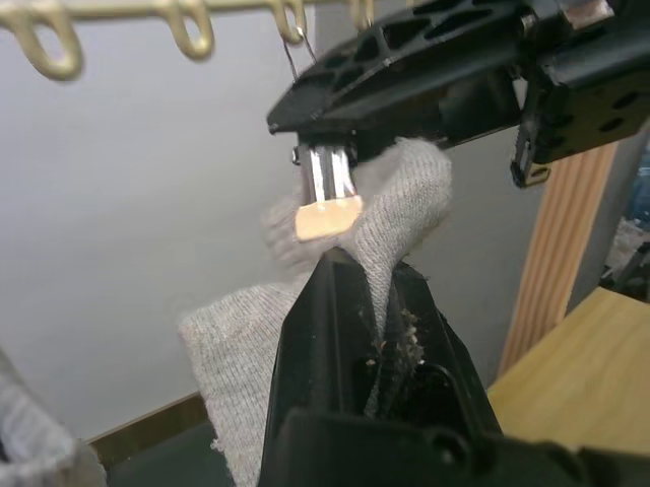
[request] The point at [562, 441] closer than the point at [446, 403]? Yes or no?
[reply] No.
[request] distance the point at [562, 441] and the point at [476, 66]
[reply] About 328 millimeters.
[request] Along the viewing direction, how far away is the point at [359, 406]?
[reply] About 59 millimeters.
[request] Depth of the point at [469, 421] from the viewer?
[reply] About 59 millimeters.
